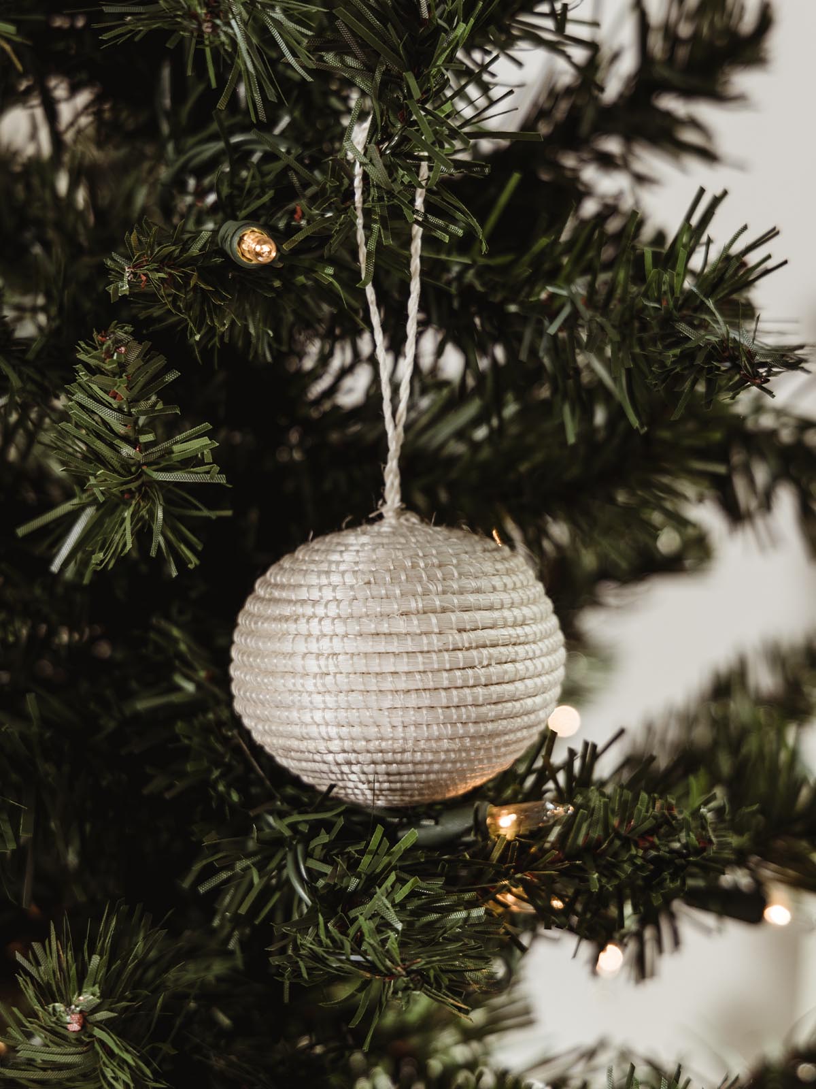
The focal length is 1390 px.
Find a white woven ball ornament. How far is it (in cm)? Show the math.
Position in the image: (395, 631)
Opposite edges: (362, 131), (400, 800)
Apparent span = √((400 − 362)² + (800 − 131)²) = 670 px
Actual span ≈ 14.6 cm
Distance = focal length × actual span ÷ apparent span = 1390 × 14.6 ÷ 670 = 30.3 cm
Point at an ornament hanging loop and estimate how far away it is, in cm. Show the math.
Position in the image: (377, 330)
Opposite edges: (370, 118), (396, 516)
Apparent span = √((396 − 370)² + (516 − 118)²) = 399 px
Actual span ≈ 9.1 cm
Distance = focal length × actual span ÷ apparent span = 1390 × 9.1 ÷ 399 = 31.7 cm
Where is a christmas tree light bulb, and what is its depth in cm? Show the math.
Position in the image: (523, 817)
Opposite edges: (485, 823), (571, 808)
Apparent span = √((571 − 485)² + (823 − 808)²) = 87 px
Actual span ≈ 2.1 cm
Distance = focal length × actual span ÷ apparent span = 1390 × 2.1 ÷ 87 = 33.6 cm
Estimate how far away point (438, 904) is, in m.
0.293
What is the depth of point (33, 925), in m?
0.389
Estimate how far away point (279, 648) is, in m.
0.304
